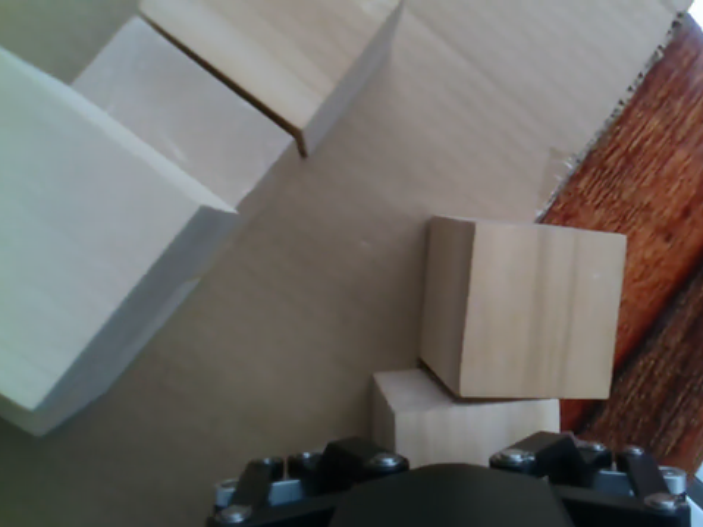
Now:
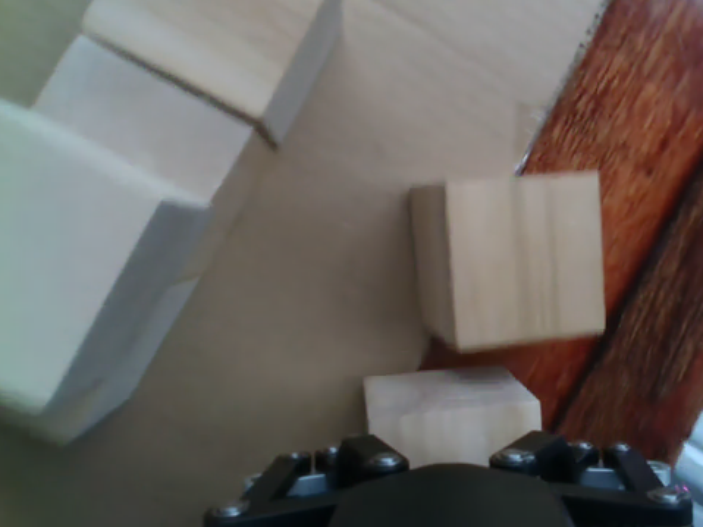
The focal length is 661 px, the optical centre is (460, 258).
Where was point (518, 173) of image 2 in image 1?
[539, 220]
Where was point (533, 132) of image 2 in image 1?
[561, 180]
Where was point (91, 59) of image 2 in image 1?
[143, 42]
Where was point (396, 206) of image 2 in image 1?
[415, 232]
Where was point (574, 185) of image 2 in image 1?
[602, 242]
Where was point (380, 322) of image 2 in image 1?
[379, 347]
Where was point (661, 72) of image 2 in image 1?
[694, 140]
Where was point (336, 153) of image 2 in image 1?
[363, 170]
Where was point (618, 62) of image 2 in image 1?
[653, 123]
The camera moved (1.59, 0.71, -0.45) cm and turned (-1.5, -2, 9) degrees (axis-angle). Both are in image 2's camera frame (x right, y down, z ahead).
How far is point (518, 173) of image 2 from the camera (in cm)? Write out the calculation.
Match in image 1: (539, 220)
Lens distortion: small
Corrected for the turn = (539, 220) rotated by (1.5, 2, -9) degrees = (554, 189)
Shift in x = 554 - 518 = 36 px
Pixels from centre = 554 - 460 = 94 px
Depth = (focal length * move right - pixels from centre * move ahead) / shift = (661 * 1.59 - 94 * (-0.45)) / 36 = (1050.99 - (-42.3)) / 36 = 1093.29 / 36 = 30.4 cm
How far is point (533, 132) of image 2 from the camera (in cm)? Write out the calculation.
Match in image 1: (561, 180)
Lens distortion: small
Corrected for the turn = (561, 180) rotated by (1.5, 2, -9) degrees = (570, 145)
Shift in x = 570 - 533 = 37 px
Pixels from centre = 570 - 460 = 110 px
Depth = (focal length * move right - pixels from centre * move ahead) / shift = (661 * 1.59 - 110 * (-0.45)) / 37 = (1050.99 - (-49.5)) / 37 = 1100.49 / 37 = 29.7 cm
